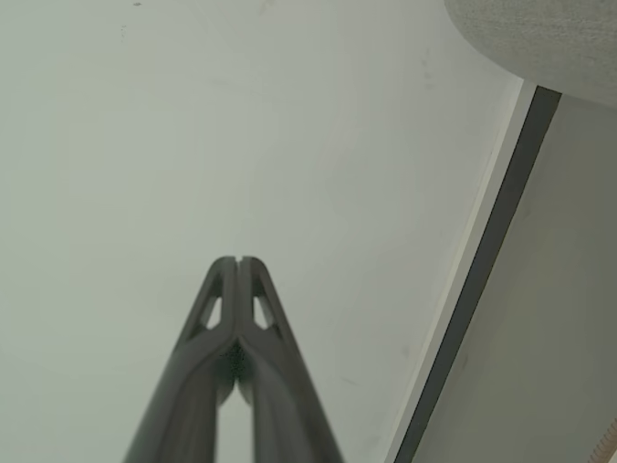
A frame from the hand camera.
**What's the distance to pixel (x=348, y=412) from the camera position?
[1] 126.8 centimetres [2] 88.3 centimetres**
2

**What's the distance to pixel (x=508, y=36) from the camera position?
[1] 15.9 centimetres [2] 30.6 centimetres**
2

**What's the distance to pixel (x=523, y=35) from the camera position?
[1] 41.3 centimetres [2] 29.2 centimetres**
2

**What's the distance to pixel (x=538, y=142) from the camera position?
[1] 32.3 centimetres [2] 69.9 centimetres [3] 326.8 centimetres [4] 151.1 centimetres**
2

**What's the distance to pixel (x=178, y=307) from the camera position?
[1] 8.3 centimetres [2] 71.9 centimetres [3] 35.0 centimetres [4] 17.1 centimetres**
2

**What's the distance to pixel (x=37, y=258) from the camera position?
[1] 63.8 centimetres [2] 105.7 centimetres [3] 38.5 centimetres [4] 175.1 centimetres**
1

